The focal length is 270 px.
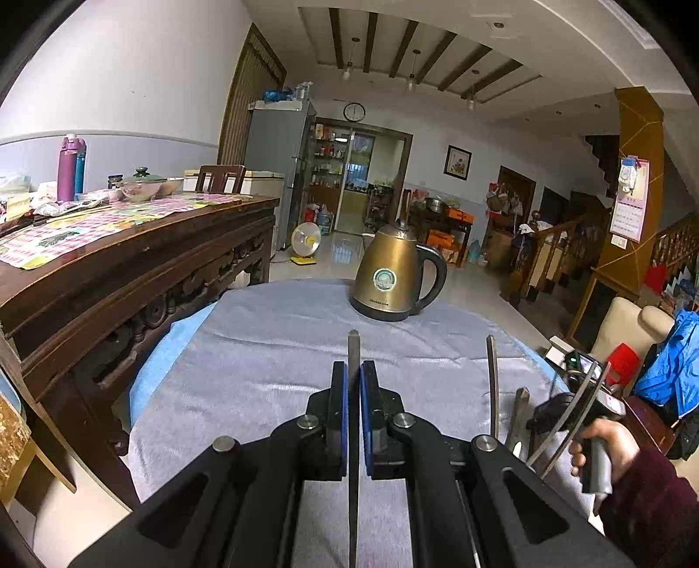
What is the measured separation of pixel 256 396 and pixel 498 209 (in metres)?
5.44

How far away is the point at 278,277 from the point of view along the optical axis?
2.32 metres

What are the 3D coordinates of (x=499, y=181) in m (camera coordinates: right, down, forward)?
(2.912, -2.295, 4.252)

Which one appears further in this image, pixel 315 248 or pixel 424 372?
pixel 315 248

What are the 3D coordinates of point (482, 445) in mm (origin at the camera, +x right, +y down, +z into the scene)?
(39, 43, 64)

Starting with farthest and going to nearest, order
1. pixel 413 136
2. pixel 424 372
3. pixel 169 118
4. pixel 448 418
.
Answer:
pixel 413 136, pixel 169 118, pixel 424 372, pixel 448 418

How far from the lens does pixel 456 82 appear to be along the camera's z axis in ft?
8.68

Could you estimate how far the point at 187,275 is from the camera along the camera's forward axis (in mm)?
450

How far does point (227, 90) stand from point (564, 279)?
14.489 ft

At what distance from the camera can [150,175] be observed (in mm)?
572

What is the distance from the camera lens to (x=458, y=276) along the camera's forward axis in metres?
3.53

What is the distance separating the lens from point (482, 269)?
4346mm

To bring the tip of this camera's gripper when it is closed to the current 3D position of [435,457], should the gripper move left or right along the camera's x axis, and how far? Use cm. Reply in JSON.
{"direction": "right", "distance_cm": 2.4}

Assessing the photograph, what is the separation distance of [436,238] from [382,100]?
265.8cm

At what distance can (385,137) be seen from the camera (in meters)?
4.24

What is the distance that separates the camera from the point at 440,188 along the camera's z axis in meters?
4.38

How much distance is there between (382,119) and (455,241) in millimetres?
2500

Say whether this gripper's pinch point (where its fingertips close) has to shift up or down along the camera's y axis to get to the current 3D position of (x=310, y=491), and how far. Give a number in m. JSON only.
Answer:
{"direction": "down", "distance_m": 0.172}

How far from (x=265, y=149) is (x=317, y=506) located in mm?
3128

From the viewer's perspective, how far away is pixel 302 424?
7.7 centimetres

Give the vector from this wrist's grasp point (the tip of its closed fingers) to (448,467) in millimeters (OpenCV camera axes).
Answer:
(26, 9, -74)

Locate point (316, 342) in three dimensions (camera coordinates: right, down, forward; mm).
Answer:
(-62, 80, 499)

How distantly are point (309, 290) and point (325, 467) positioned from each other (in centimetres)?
64.4

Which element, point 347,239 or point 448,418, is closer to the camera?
point 448,418

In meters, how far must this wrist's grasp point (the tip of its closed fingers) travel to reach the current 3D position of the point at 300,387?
0.28

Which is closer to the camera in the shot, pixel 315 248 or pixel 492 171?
pixel 315 248

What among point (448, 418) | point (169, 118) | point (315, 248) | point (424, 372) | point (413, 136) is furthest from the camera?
point (413, 136)
